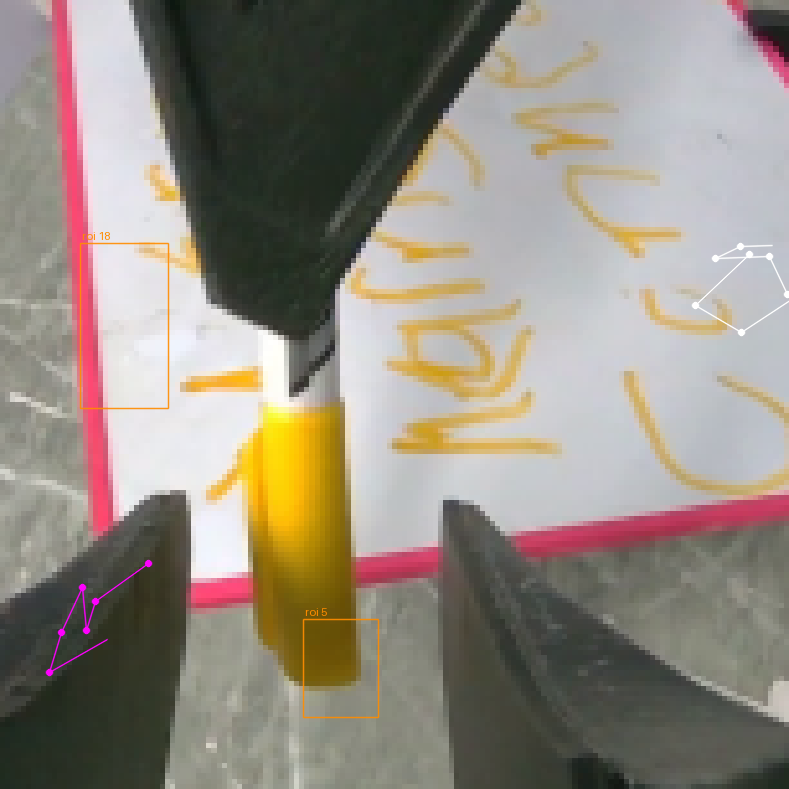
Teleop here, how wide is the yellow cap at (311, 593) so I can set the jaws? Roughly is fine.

roughly 14 mm

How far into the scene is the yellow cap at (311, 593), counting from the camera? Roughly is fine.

roughly 144 mm

